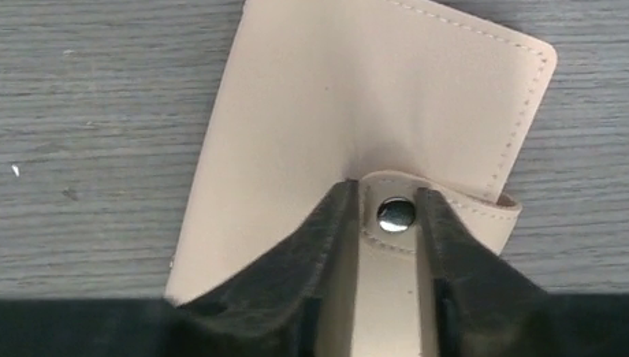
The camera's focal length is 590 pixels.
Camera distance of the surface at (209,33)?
156 mm
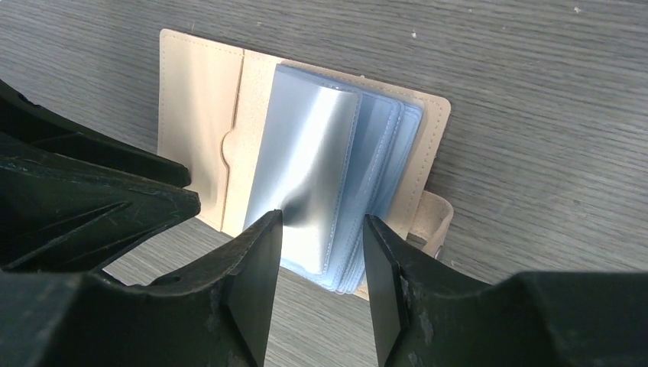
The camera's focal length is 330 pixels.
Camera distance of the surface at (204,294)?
62 mm
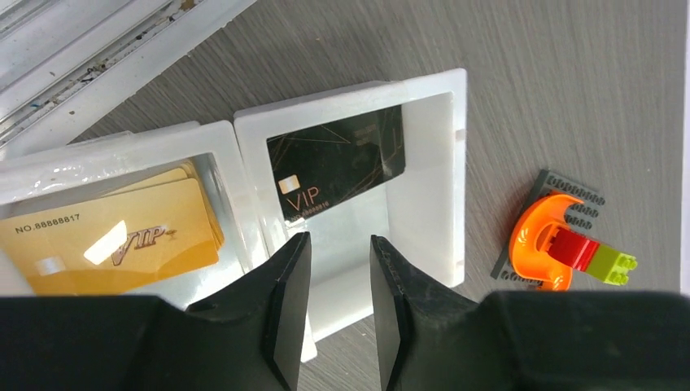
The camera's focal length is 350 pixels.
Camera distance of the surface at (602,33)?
332 mm
